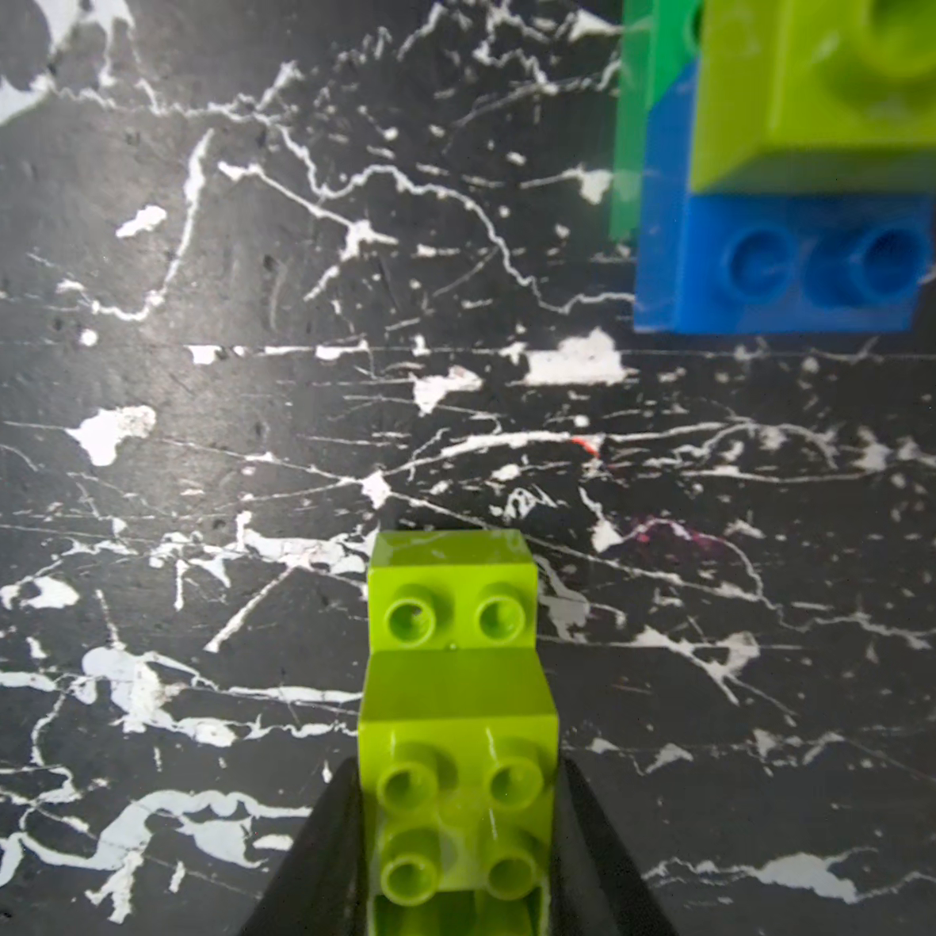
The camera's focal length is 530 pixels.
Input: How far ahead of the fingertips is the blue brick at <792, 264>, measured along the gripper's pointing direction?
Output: 0.007m in the pointing direction.
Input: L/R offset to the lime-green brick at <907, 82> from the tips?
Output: Around 0.038m right.
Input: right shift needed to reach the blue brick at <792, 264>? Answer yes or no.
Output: yes
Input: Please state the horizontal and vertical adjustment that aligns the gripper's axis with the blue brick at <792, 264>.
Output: The gripper should go 0.040m right and 0.081m up.
